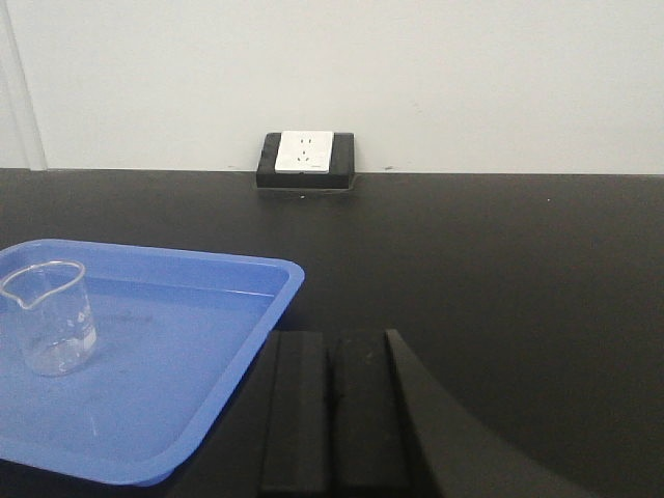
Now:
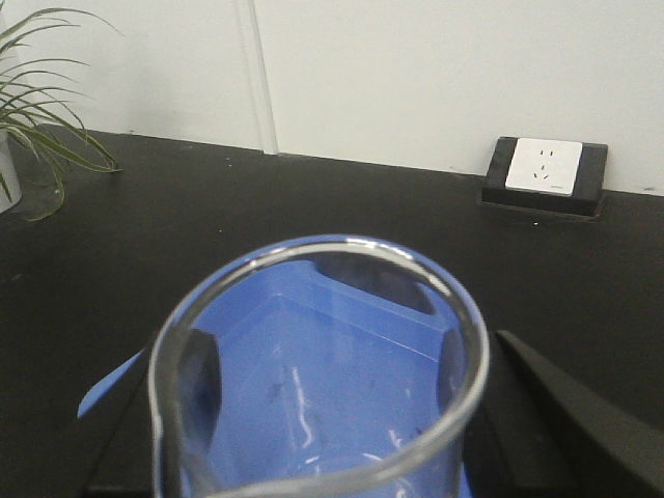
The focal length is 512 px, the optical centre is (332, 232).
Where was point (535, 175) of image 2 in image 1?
[299, 159]
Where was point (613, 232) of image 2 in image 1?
[363, 196]
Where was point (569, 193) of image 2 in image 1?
[326, 170]
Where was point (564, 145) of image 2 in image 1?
[319, 134]
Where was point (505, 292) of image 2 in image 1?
[276, 241]
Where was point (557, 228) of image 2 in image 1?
[320, 198]
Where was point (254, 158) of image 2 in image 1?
[17, 175]
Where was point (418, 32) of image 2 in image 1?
[181, 39]
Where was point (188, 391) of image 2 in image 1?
out of view
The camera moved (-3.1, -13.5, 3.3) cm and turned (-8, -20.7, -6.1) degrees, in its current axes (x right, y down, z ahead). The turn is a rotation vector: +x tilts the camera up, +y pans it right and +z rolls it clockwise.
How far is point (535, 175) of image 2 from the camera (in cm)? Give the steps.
In image 1: (299, 159)
Lens distortion: small
Without the rotation = (299, 159) rotated by (8, 20.7, 6.1) degrees = (504, 85)
Parallax in y = 85 - 175 = -90 px
Pixels from centre = 85 - 232 = -147 px
Depth = (focal length × move down - pixels from centre × move ahead) / parallax = (512 × (-13.5) - (-147) × 3.3) / (-90) = (-6912 - (-485.1)) / (-90) = -6426.9 / (-90) = 71.4 cm
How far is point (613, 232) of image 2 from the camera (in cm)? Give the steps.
In image 1: (363, 196)
Lens distortion: small
Without the rotation = (363, 196) rotated by (8, 20.7, 6.1) degrees = (573, 130)
Parallax in y = 130 - 232 = -102 px
Pixels from centre = 130 - 232 = -102 px
Depth = (focal length × move down - pixels from centre × move ahead) / parallax = (512 × (-13.5) - (-102) × 3.3) / (-102) = (-6912 - (-336.6)) / (-102) = -6575.4 / (-102) = 64.5 cm
